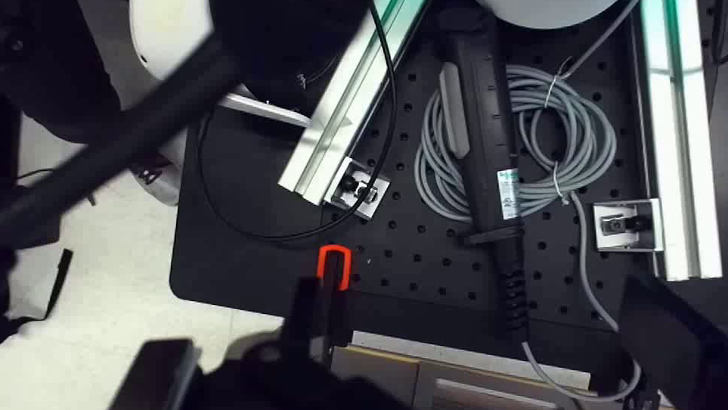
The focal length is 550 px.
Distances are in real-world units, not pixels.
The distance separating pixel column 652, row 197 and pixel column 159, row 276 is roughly 111.0 cm.
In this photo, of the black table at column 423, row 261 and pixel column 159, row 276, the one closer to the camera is the black table at column 423, row 261.
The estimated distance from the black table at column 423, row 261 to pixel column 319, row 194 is 11.0 cm.
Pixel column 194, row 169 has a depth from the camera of 52.0 cm.
